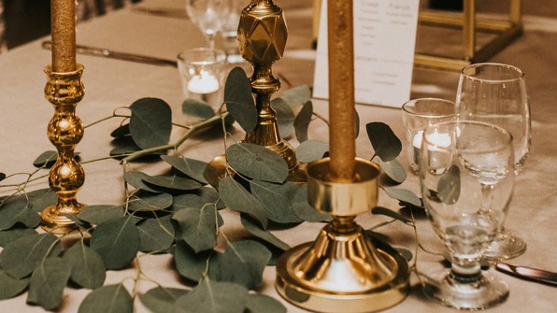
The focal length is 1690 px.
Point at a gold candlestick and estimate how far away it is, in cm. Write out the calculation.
Position in the image: (64, 146)
Opposite edges: (63, 232), (66, 72)
Apparent size = √((66 − 63)² + (232 − 72)²) = 160 px
Physical size ≈ 15.2 cm
Depth = focal length × physical size ÷ apparent size = 1690 × 15.2 ÷ 160 = 160.6 cm
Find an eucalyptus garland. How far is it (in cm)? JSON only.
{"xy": [160, 228], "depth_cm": 158.0}
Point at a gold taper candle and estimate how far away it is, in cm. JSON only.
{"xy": [340, 47], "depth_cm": 141.0}
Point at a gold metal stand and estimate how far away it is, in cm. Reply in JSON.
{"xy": [264, 26], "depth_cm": 169.2}
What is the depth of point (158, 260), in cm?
157.9
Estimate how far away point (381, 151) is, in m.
1.709
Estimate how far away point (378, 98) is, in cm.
202.6
